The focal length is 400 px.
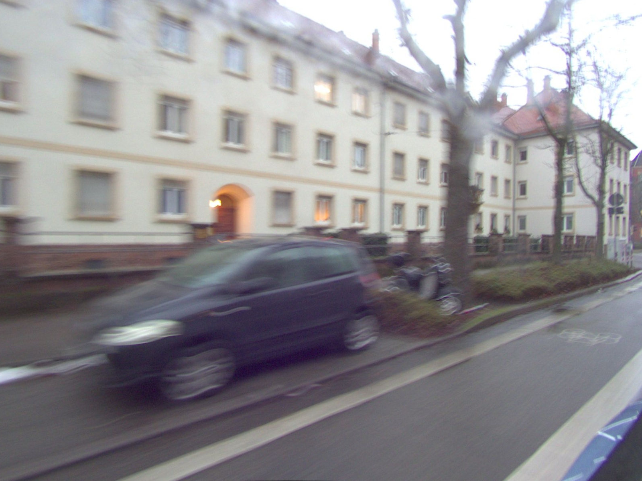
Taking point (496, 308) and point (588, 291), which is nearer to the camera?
point (496, 308)

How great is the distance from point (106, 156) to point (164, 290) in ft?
35.9

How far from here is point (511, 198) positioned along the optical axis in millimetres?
36119

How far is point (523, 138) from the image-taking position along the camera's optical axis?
36602mm

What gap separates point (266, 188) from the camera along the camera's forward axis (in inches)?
691

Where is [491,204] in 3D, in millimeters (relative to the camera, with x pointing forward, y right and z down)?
(33265, 13693, -2836)

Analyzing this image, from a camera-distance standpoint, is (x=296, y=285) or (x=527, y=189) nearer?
(x=296, y=285)

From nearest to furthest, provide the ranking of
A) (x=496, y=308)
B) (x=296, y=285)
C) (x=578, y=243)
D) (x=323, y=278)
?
(x=296, y=285) < (x=323, y=278) < (x=496, y=308) < (x=578, y=243)

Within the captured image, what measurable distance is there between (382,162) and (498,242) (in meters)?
7.43

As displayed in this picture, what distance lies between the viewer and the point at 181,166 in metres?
14.7

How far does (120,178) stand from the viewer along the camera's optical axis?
1318cm

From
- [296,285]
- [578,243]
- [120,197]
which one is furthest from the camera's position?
[578,243]

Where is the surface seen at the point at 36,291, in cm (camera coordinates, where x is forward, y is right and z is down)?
(664, -499, 87)

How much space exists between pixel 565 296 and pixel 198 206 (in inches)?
479

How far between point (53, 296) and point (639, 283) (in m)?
17.3

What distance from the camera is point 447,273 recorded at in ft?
27.8

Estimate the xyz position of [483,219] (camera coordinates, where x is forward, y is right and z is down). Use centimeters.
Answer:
(3259, 1276, -161)

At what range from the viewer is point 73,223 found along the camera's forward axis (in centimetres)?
1219

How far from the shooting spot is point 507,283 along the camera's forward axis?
9.42m

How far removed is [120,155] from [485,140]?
28.0 metres

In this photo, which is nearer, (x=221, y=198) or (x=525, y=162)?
(x=221, y=198)

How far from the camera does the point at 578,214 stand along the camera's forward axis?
111ft

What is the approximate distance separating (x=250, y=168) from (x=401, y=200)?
36.1ft
